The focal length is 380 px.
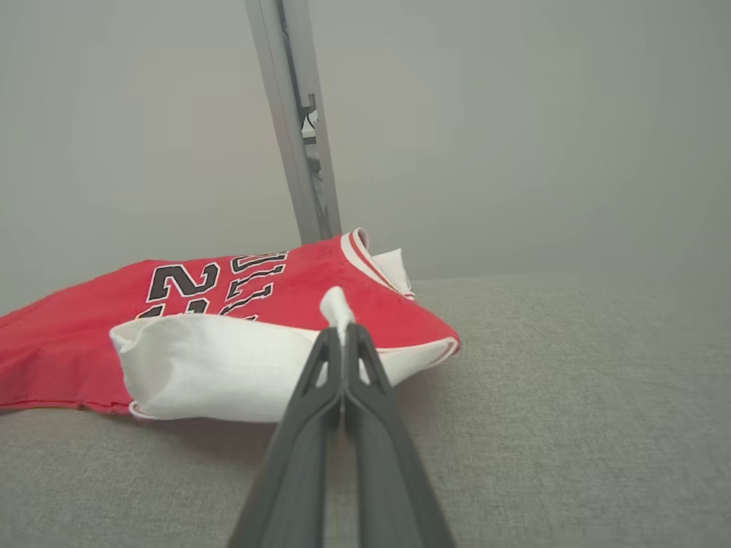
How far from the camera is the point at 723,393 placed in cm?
20.5

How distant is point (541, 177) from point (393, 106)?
0.231 meters

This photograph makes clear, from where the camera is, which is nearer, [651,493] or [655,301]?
[651,493]

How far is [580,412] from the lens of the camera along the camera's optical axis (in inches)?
7.91

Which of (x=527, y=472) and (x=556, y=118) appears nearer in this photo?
(x=527, y=472)

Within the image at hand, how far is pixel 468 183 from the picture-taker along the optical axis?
22.56 inches

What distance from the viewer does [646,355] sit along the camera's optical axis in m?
0.236

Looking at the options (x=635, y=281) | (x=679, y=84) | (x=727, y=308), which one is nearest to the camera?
(x=727, y=308)

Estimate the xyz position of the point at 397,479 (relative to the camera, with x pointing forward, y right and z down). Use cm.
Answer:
(5.8, 0.5, 3.3)

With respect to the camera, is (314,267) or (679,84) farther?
(679,84)

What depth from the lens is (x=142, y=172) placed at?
23.27 inches

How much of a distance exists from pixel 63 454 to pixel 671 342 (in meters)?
0.380

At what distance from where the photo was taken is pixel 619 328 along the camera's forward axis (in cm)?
26.2

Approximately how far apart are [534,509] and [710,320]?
202mm

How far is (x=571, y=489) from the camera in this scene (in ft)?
0.541

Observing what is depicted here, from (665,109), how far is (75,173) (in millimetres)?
861

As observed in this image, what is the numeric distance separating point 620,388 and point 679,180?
0.472 meters

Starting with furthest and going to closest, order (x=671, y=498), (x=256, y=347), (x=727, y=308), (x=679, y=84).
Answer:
1. (x=679, y=84)
2. (x=727, y=308)
3. (x=671, y=498)
4. (x=256, y=347)

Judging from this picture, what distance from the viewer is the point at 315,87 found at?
53.1 cm

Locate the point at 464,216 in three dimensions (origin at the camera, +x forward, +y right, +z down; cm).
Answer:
(59.9, 15.0, -8.8)

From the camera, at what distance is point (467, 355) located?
0.249 metres

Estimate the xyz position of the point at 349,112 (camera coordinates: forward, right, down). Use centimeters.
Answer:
(54.3, -2.3, -22.6)
